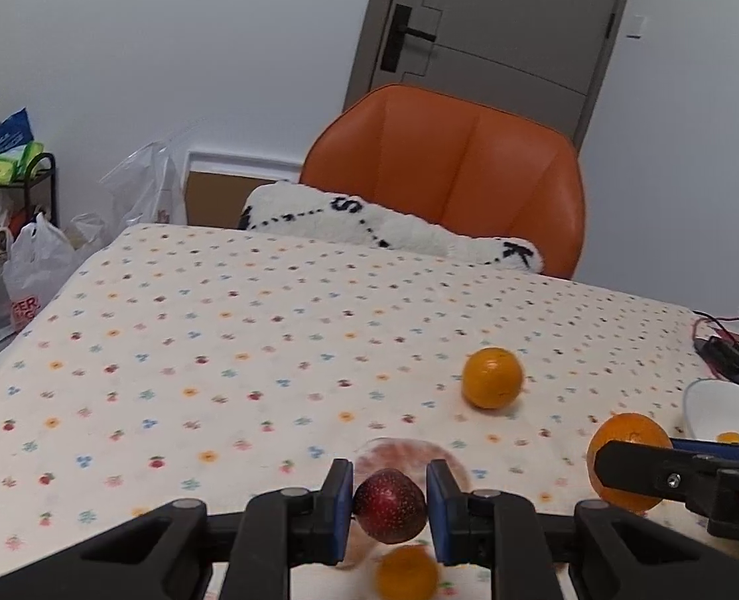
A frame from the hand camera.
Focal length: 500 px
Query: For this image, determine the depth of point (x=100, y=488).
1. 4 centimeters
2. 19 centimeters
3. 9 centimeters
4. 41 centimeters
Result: 2
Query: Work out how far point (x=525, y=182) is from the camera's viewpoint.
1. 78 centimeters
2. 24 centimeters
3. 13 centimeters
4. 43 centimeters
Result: 1
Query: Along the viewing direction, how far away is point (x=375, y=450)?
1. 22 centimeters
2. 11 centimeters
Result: 1
